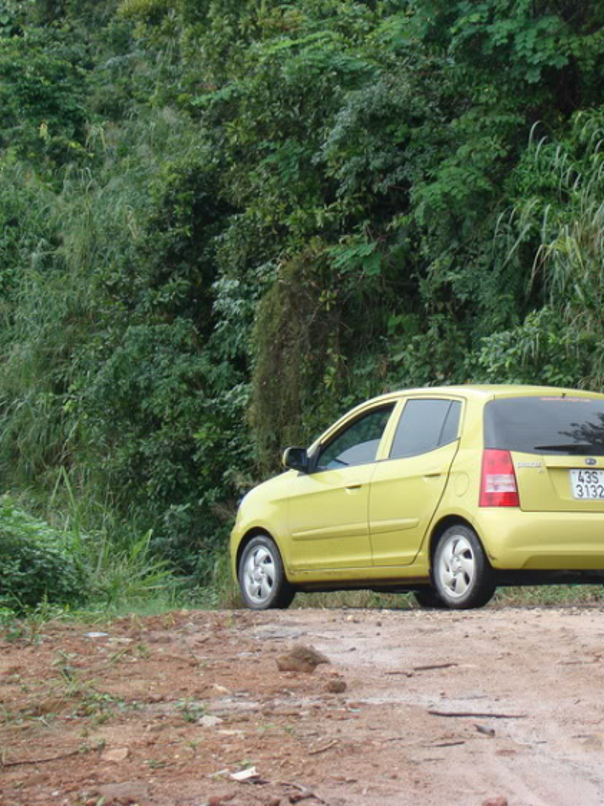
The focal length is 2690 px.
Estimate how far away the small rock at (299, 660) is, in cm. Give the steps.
Edge pixels: (276, 659), (328, 659)
Real size ≈ 25.2 cm
Size in pixels = 328 - 276 = 52 px
Distance = focal length · real size / size in pixels = 2690 · 25.2 / 52 = 1303.6 cm
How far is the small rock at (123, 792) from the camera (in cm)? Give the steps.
Edge pixels: (97, 796), (148, 792)
Real size ≈ 16.2 cm
Size in pixels = √((148 - 97)² + (796 - 792)²) = 51 px
Distance = focal length · real size / size in pixels = 2690 · 16.2 / 51 = 854.5 cm
